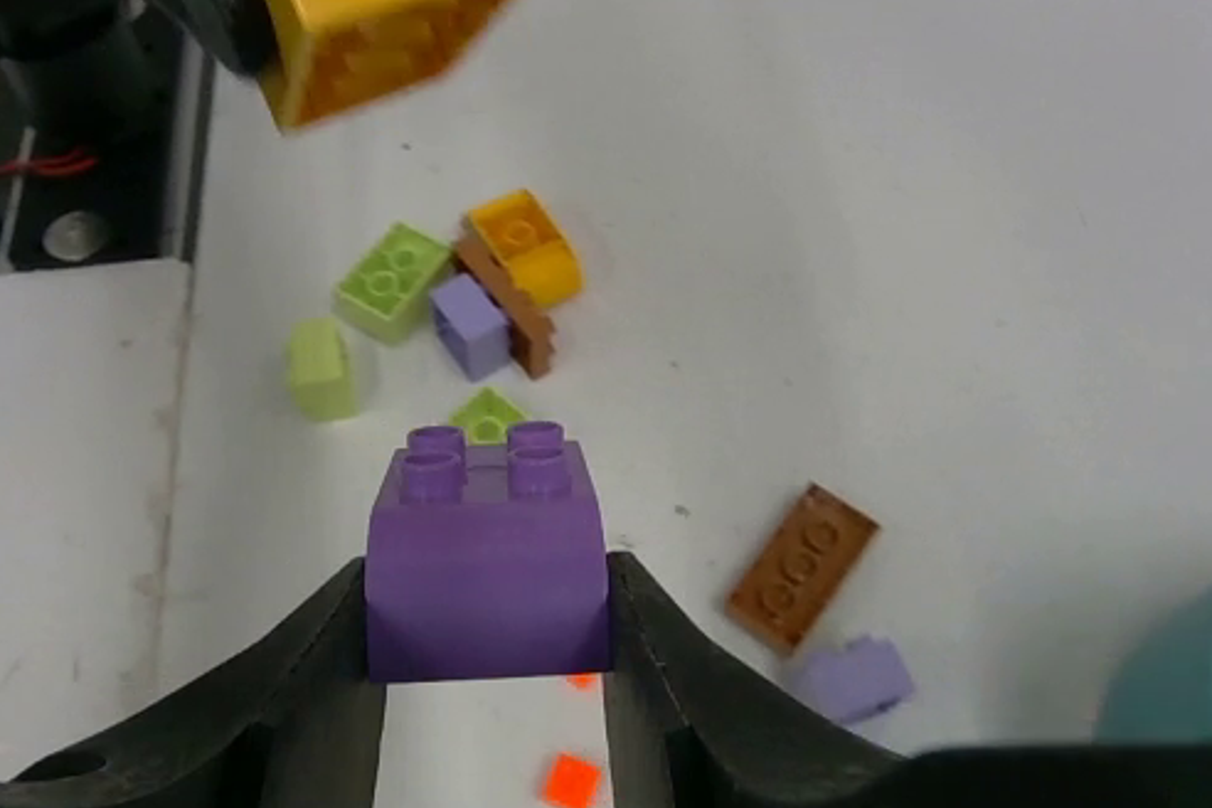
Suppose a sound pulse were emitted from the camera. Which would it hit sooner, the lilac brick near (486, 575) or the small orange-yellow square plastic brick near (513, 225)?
the lilac brick
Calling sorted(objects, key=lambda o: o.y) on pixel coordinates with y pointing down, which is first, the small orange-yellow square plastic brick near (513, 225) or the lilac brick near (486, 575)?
the small orange-yellow square plastic brick
